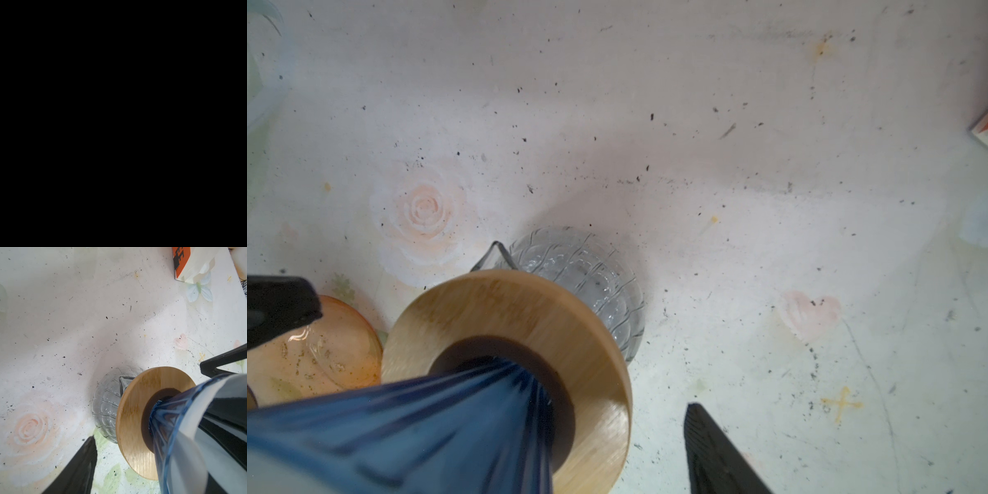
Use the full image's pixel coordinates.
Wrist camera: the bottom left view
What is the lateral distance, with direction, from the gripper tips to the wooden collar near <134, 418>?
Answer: 1 millimeter to the right
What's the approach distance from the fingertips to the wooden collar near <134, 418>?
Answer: around 27 millimeters
